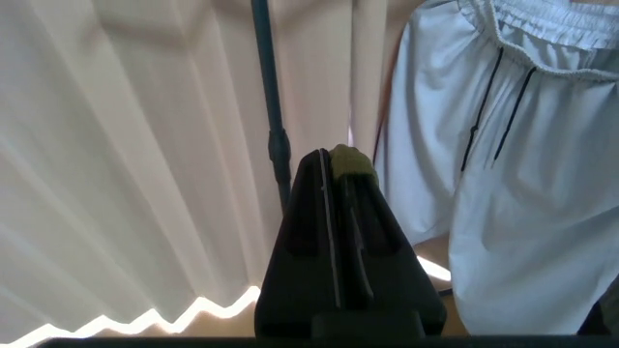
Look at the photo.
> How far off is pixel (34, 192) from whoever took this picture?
26.1 in.
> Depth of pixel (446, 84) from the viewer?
21.7 in.
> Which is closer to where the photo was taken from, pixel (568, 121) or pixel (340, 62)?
Pixel (568, 121).
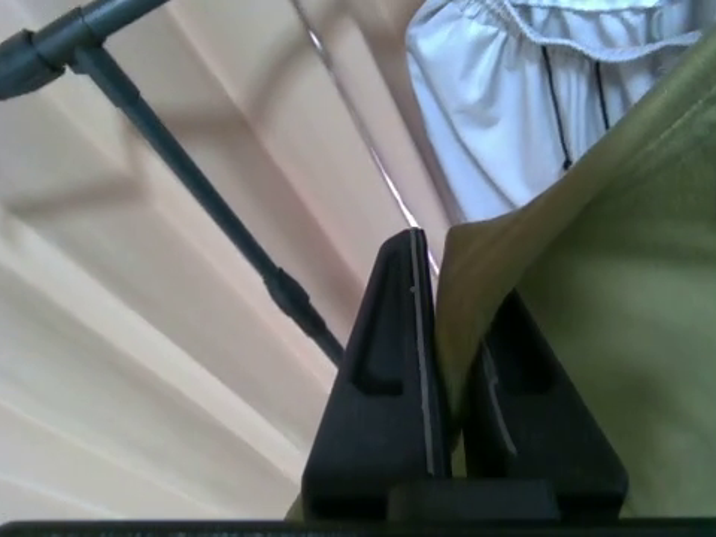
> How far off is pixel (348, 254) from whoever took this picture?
30.9 in.
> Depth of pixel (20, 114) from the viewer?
21.5 in.
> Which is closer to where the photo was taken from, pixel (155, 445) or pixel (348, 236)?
Pixel (348, 236).
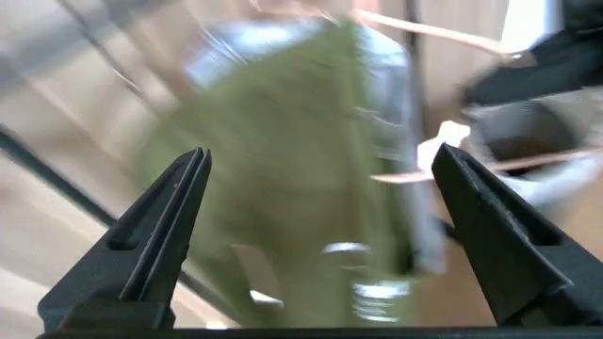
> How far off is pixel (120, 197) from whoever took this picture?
26.1 in.
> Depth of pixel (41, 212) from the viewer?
23.7 in.
